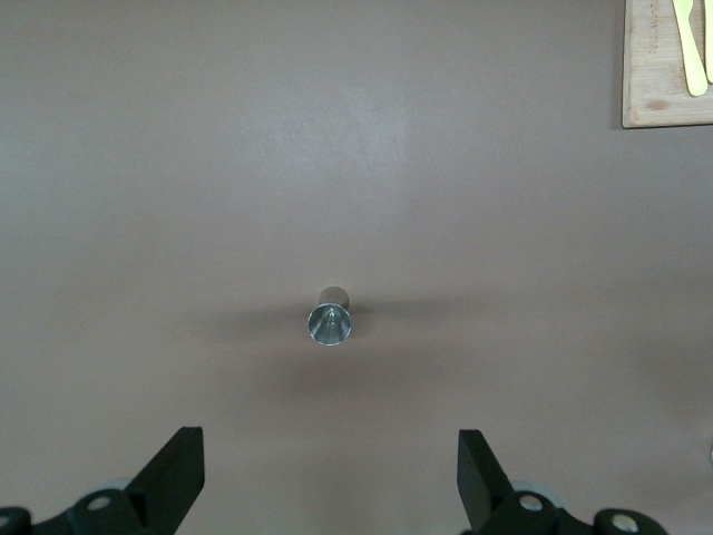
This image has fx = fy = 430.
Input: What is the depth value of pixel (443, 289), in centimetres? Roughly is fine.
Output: 59
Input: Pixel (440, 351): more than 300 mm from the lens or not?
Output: yes
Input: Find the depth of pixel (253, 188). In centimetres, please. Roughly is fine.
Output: 56
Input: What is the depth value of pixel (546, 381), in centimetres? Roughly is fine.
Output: 61
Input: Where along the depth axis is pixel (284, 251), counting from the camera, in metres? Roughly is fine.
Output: 0.58
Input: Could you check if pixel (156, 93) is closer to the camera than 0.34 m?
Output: no
